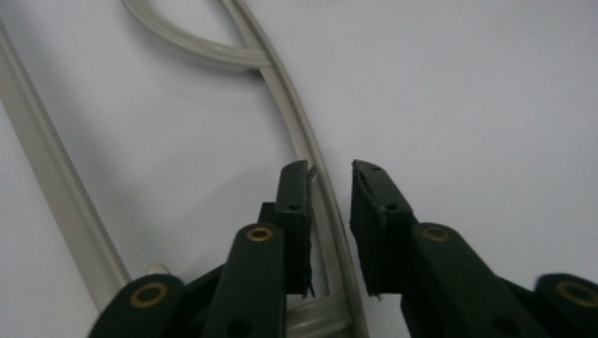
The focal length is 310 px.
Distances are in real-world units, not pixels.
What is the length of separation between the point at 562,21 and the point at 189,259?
20.6 centimetres

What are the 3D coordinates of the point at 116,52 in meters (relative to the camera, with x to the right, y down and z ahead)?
(-0.076, -0.049, 0.127)

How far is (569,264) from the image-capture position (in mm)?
97

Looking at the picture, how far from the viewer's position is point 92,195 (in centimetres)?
9.7

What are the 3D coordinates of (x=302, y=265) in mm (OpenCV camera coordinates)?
(1, 24, 77)

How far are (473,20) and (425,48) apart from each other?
0.039 meters

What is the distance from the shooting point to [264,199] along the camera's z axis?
10.0 centimetres

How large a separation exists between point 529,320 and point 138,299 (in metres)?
0.068

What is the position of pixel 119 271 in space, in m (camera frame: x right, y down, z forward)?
(-0.049, 0.028, 0.082)

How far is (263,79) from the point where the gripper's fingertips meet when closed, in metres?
0.051

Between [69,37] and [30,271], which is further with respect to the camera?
[69,37]

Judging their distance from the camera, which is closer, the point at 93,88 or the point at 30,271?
the point at 30,271

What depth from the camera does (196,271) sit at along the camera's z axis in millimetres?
95

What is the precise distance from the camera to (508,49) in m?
0.148

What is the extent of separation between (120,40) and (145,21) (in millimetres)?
17

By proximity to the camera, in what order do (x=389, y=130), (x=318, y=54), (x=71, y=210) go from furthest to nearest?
(x=318, y=54) > (x=389, y=130) > (x=71, y=210)

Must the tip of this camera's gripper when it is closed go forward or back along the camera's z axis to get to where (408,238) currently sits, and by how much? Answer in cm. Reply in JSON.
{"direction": "back", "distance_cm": 4.0}

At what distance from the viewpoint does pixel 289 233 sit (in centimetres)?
7.4

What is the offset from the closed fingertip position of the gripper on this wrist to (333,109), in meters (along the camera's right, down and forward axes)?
(0.004, -0.031, 0.008)

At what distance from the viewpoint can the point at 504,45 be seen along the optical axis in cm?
14.9

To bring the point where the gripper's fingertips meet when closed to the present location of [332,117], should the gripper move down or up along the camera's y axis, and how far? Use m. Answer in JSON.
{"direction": "up", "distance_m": 0.028}

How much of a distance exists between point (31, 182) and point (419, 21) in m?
0.174

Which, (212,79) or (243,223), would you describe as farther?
(212,79)

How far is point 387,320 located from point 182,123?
0.095 meters

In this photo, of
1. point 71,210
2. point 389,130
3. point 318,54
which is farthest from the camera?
point 318,54

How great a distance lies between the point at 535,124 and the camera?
13.3cm

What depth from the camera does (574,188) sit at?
0.123 m
